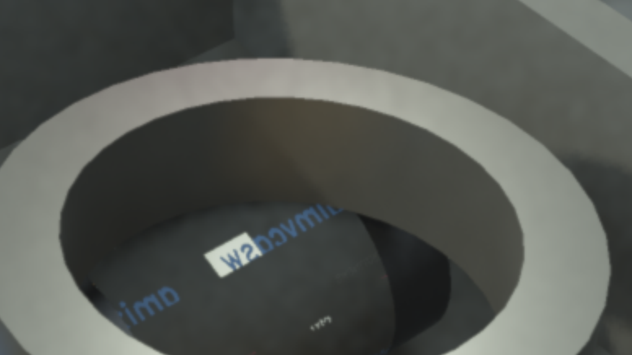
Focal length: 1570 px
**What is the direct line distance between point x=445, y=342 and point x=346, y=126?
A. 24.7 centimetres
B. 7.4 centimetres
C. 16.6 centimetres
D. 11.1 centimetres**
B. 7.4 centimetres

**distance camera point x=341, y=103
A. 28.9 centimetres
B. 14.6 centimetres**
A. 28.9 centimetres

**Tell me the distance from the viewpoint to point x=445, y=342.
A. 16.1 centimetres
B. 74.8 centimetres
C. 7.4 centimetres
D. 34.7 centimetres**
D. 34.7 centimetres

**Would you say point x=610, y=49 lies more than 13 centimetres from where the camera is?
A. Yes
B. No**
A. Yes

